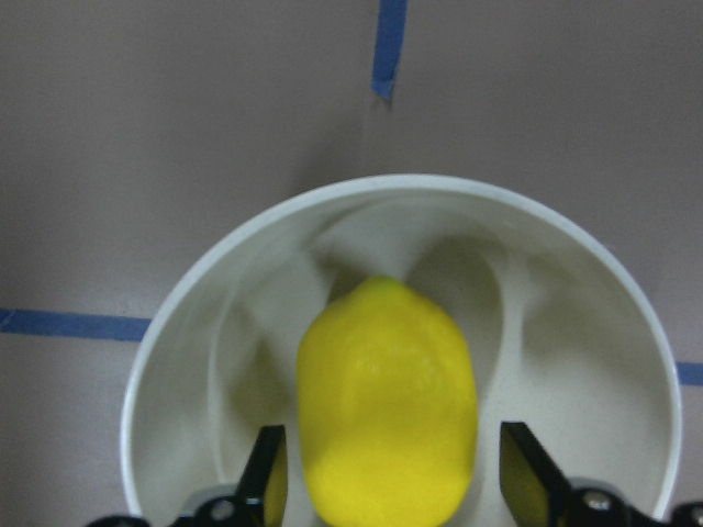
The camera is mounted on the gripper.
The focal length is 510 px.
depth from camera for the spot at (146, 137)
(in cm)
Close to 18.9cm.
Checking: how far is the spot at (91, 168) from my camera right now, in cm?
About 19.0cm from the camera.
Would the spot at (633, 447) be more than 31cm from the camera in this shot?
no
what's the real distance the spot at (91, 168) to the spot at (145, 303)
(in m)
It's about 0.054m.
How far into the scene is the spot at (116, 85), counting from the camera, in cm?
Close to 18.5cm.
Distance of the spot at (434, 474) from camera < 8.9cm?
no
